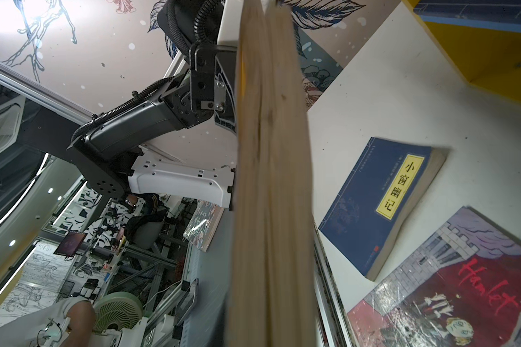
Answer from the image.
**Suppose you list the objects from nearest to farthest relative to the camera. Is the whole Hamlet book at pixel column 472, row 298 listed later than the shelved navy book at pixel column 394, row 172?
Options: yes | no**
no

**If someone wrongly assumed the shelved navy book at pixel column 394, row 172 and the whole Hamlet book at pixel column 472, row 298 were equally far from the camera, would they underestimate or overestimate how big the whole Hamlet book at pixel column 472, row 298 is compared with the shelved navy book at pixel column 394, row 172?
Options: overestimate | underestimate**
overestimate

